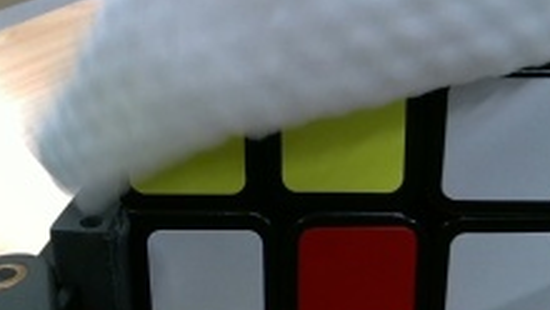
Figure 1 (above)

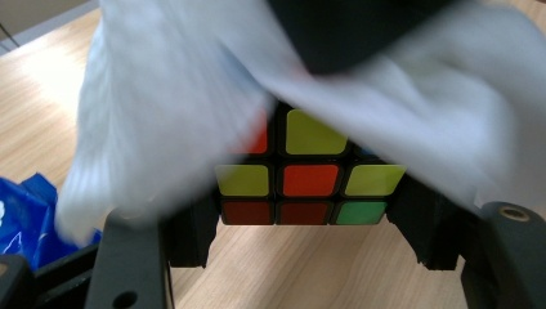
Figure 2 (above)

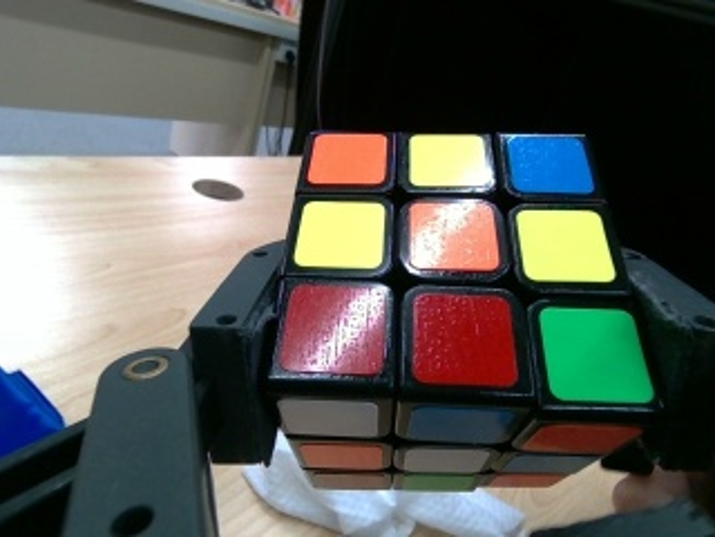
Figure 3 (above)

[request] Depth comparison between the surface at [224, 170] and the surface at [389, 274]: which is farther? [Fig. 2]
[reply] The surface at [389, 274]
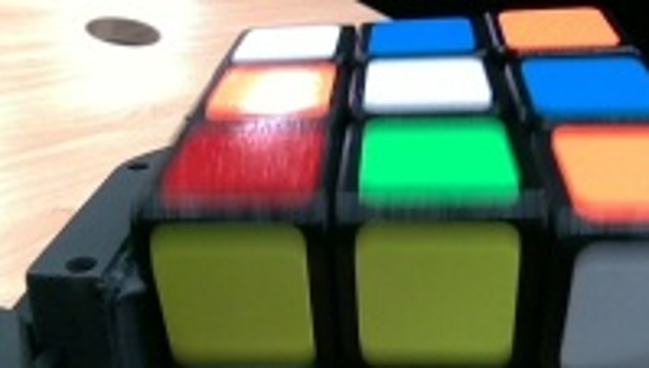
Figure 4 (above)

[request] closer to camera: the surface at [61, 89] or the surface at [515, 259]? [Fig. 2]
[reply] The surface at [515, 259]
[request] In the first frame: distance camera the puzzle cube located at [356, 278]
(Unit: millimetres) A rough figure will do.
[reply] 75 mm
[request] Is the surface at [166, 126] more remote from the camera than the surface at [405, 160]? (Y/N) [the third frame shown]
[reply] Y
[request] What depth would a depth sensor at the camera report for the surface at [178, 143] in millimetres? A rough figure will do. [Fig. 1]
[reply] 74 mm
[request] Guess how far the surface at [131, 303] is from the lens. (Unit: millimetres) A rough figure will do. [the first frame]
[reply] 76 mm
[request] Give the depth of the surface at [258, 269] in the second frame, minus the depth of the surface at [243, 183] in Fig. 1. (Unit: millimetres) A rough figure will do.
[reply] 81 mm
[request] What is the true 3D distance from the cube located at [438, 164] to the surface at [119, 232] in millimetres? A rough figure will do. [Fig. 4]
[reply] 36 mm
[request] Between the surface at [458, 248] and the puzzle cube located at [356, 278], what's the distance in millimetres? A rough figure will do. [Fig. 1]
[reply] 14 mm
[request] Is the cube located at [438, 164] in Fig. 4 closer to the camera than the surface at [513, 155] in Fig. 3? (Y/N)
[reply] Y
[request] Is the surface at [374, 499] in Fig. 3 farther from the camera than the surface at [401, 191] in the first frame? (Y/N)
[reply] Y
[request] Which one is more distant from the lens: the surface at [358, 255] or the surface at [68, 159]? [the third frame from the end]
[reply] The surface at [68, 159]
